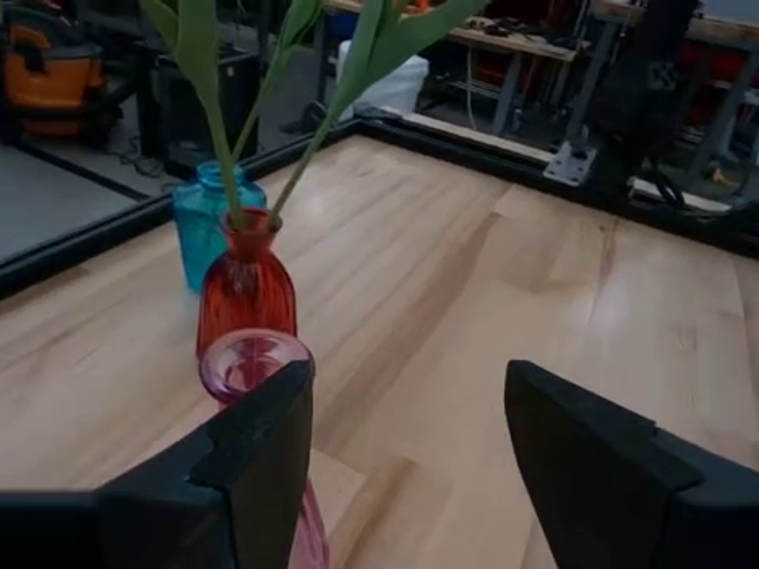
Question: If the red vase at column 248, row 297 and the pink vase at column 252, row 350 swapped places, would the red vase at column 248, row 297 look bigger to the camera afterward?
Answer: yes

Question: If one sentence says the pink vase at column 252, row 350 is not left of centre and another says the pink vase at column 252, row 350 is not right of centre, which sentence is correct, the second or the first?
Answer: the second

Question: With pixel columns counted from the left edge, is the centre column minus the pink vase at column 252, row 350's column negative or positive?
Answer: positive

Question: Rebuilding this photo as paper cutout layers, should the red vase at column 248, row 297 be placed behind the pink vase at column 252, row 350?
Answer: yes

